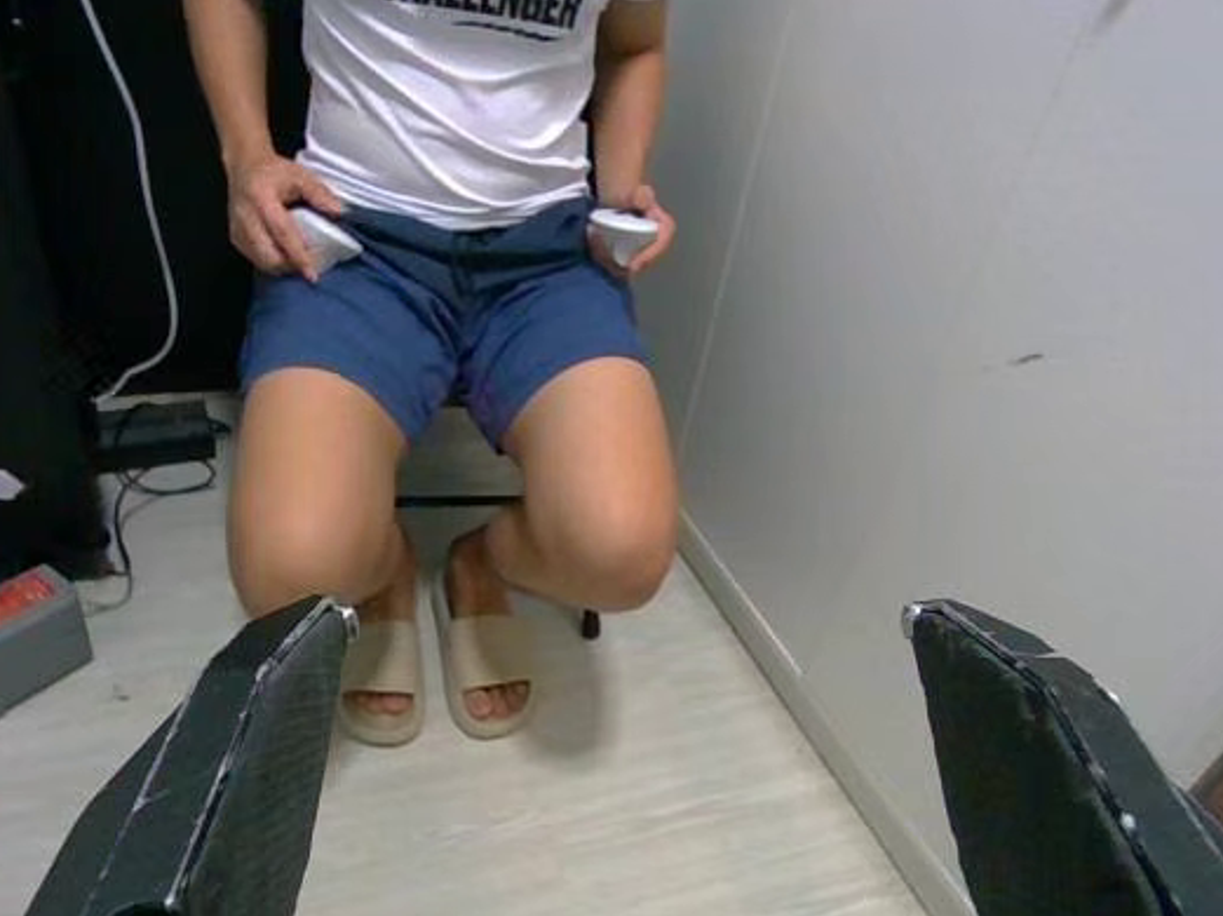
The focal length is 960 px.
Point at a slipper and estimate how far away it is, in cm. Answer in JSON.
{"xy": [381, 665], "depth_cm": 110.1}
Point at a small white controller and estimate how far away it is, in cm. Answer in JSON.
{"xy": [334, 247], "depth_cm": 87.7}
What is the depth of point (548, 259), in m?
0.937
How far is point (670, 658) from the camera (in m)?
1.263
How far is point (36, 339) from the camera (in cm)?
96.8
